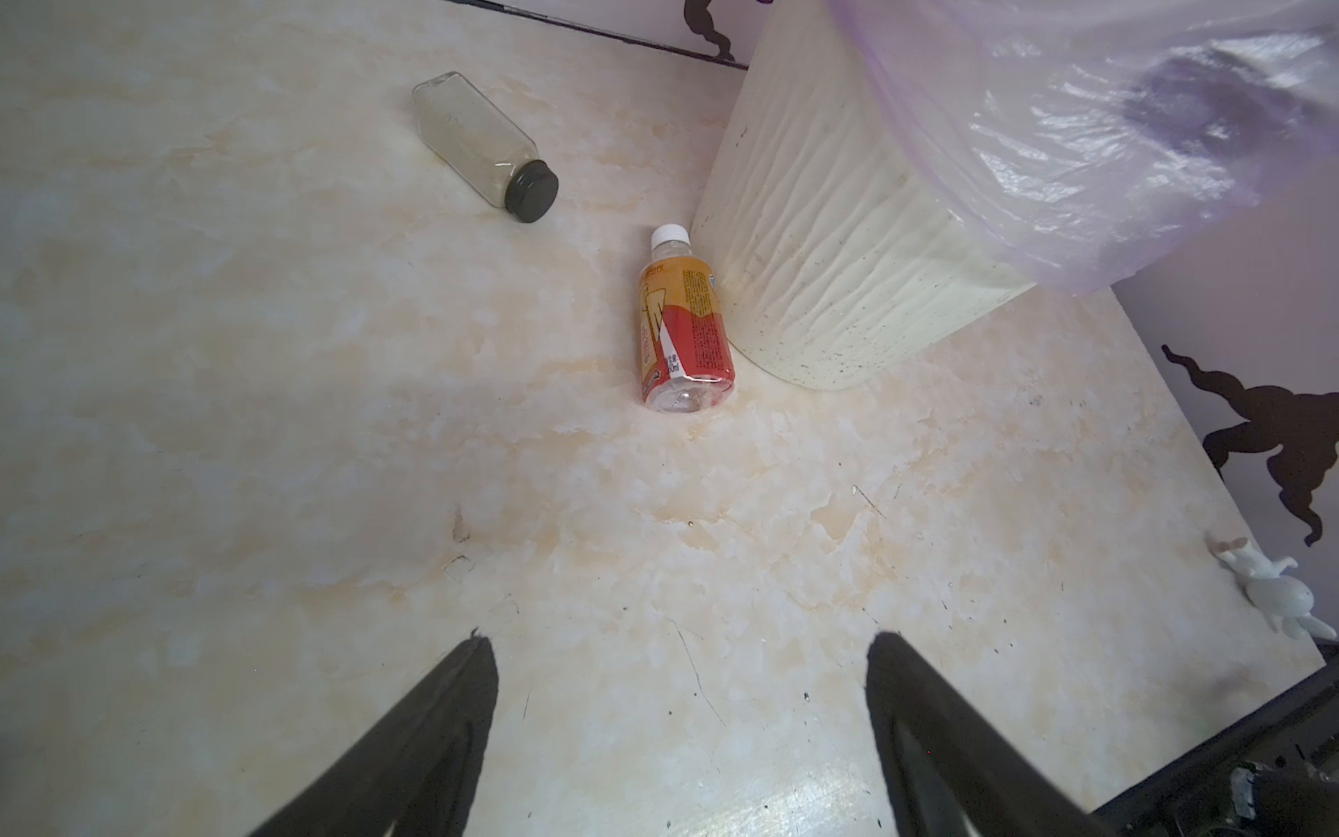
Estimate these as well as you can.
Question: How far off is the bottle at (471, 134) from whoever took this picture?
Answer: around 13.0 inches

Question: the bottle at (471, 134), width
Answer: around 2.0 inches

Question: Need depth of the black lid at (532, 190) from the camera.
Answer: around 13.3 inches

